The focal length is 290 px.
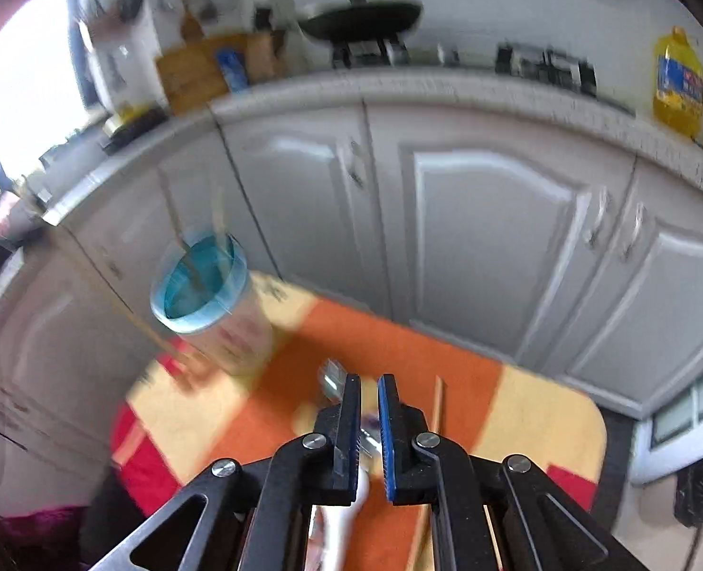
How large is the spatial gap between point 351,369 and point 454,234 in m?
0.345

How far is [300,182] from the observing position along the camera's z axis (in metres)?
0.660

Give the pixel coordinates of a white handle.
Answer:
(347, 509)

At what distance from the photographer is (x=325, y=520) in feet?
0.661

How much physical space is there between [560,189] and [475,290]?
0.989ft

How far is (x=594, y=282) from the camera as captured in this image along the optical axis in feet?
1.311

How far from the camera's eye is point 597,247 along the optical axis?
358mm

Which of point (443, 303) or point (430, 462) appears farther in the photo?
point (443, 303)

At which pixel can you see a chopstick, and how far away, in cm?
[438, 400], 27.9 cm

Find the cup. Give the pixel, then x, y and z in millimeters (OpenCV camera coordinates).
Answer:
[205,286], at (-183, -2, 334)

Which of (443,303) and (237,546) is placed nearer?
(237,546)

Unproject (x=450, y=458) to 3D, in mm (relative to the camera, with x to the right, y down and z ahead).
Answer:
(27, 47, 66)

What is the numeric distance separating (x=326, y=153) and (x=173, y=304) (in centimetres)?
41.8

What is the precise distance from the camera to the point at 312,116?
502 mm

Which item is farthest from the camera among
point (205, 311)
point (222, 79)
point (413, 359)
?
point (222, 79)

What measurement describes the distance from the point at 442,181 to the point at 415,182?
53 millimetres

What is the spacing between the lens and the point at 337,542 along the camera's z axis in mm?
179

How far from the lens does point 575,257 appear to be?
39.9 cm

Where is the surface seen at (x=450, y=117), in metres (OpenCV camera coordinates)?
(0.146, -0.260, 0.376)

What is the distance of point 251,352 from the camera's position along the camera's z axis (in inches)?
12.64
